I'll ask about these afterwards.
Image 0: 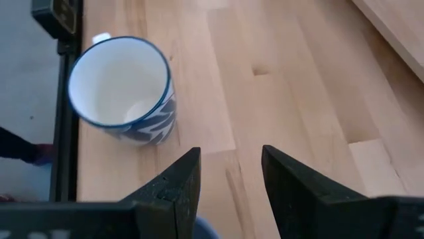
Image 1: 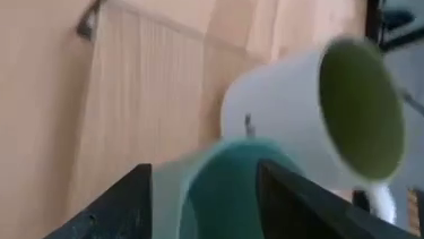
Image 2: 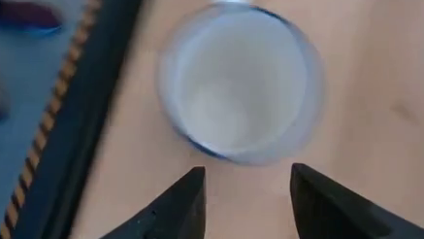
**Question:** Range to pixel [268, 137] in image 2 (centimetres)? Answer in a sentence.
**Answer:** The picture puts pixel [268, 137] in image 2 at a depth of 16.8 cm.

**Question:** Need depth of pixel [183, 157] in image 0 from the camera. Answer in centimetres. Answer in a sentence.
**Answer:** Judging by eye, pixel [183, 157] in image 0 is 9.0 cm from the camera.

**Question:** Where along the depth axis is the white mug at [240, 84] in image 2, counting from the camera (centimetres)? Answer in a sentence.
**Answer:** From the lens, the white mug at [240, 84] in image 2 is about 17.5 cm away.

